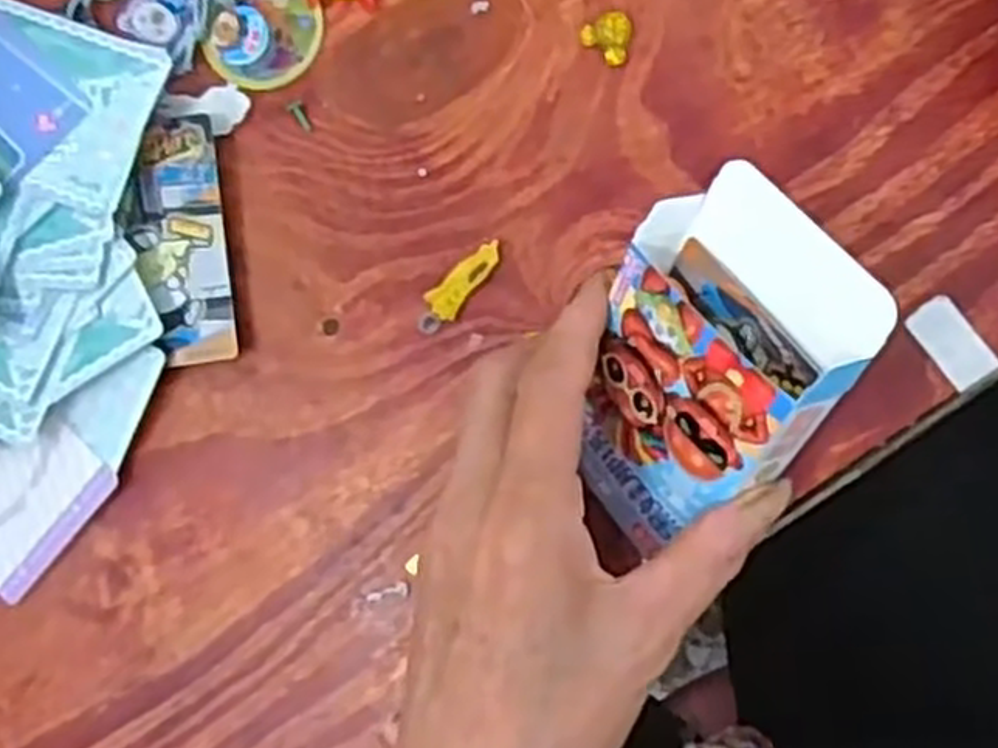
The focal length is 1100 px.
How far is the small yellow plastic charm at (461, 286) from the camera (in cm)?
38.8
